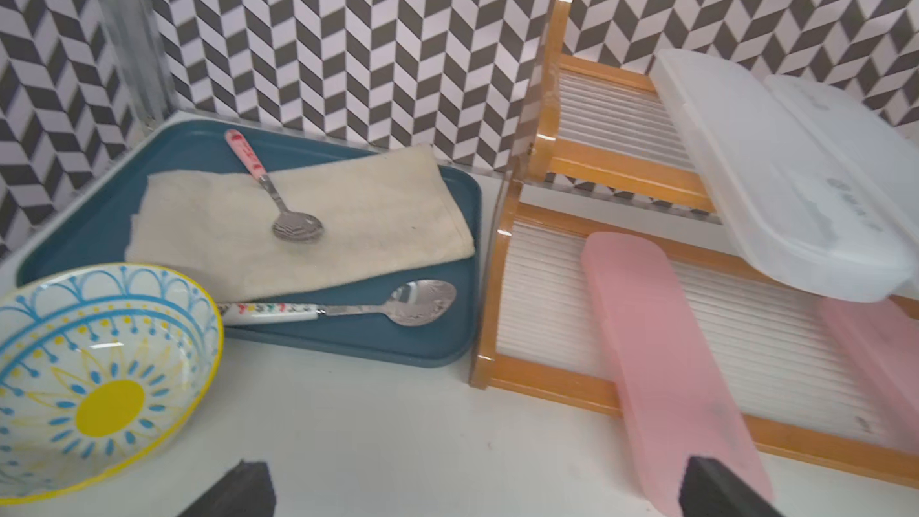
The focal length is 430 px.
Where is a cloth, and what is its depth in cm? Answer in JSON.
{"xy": [381, 204], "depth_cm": 39.1}
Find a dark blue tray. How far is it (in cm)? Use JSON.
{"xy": [88, 239], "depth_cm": 36.5}
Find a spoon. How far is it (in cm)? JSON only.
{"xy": [299, 228], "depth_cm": 35.8}
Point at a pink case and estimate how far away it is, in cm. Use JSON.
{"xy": [683, 417], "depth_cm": 29.6}
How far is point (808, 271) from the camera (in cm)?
18.5
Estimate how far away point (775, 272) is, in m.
0.19
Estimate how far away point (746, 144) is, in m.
0.23
